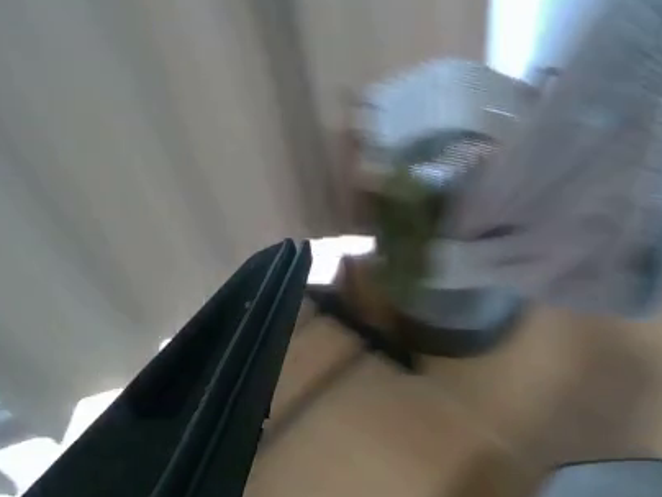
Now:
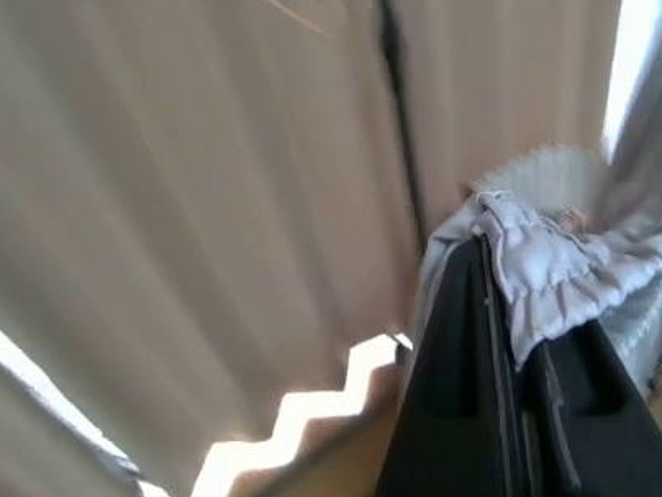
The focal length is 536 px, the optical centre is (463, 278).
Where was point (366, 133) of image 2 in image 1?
[234, 35]
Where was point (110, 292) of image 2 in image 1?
out of view
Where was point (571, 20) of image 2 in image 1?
out of view
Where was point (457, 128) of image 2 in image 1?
[338, 38]
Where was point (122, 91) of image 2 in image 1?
out of view
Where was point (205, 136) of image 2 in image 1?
[30, 19]
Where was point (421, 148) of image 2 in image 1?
[300, 58]
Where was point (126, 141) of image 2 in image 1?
out of view
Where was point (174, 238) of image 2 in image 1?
[6, 146]
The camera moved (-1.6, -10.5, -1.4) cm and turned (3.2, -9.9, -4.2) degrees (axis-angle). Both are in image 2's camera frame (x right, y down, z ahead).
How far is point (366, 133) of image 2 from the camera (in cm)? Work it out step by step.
Match in image 1: (234, 35)
Lens distortion: small
Corrected for the turn = (234, 35) rotated by (-3.2, 9.9, 4.2) degrees = (356, 70)
Disparity in y = 70 - 133 = -63 px
Pixels from centre = 70 - 278 = -208 px
Depth = (focal length · move down - pixels from centre · move ahead) / disparity = (536 · (-10.5) - (-208) · (-1.4)) / (-63) = (-5628 - 291.2) / (-63) = -5919.2 / (-63) = 94.0 cm
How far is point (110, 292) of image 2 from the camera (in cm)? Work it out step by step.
Match in image 1: out of view, so can't triangulate
Depth by eye ≈ 75.2 cm
